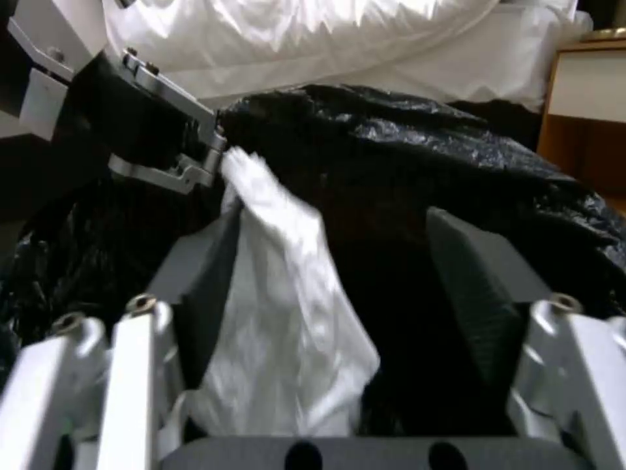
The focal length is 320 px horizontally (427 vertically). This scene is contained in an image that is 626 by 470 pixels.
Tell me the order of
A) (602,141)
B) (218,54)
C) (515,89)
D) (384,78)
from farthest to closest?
(602,141)
(515,89)
(384,78)
(218,54)

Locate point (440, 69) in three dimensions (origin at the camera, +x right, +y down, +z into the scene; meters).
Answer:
(0.329, -0.329, 0.831)

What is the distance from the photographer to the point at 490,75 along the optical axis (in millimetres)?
908

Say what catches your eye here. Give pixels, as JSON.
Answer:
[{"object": "tissue", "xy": [286, 326]}]

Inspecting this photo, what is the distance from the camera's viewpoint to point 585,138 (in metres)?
1.133

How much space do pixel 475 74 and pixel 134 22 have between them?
835 mm

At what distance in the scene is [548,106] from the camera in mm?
1020

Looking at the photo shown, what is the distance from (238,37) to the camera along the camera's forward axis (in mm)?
603

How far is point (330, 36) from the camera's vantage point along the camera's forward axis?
65.9cm

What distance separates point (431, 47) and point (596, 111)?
1.785 ft

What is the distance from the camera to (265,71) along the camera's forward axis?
0.637m

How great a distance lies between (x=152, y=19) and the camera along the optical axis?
54.8cm

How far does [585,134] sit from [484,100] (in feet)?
1.700

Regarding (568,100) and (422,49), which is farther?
(568,100)

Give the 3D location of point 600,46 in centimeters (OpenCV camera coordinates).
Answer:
(79.7, -40.2, 88.2)

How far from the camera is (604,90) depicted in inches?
35.00

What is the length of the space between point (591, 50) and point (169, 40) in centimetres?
110.8

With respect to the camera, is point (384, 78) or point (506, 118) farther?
point (506, 118)
